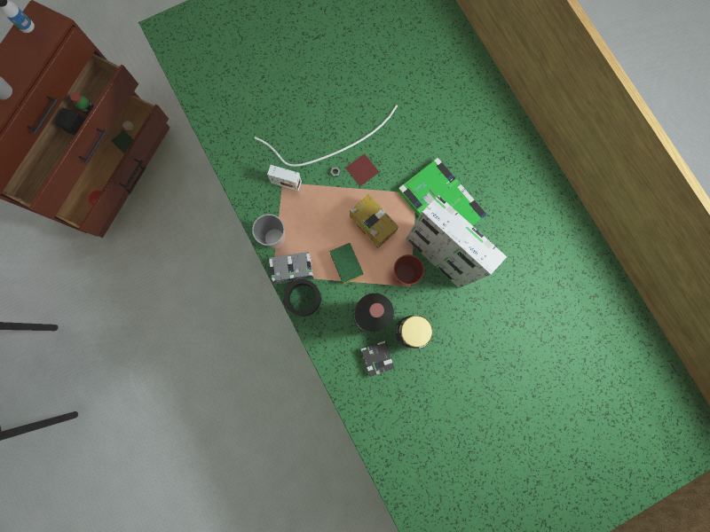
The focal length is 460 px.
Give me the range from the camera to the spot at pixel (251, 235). 4.3 feet
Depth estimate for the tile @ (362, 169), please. 4.4 feet
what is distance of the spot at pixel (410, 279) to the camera 4.2 feet
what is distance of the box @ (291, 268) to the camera 4.0 feet
